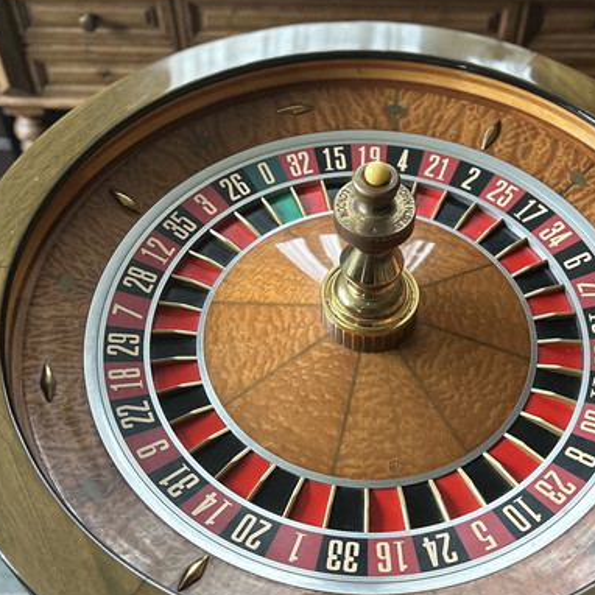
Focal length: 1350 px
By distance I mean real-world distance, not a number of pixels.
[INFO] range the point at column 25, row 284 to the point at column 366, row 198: 39cm
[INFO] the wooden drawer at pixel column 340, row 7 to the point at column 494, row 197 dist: 61cm
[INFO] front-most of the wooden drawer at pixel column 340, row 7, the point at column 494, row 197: the point at column 494, row 197
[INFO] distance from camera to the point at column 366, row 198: 140cm
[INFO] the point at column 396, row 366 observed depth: 148cm
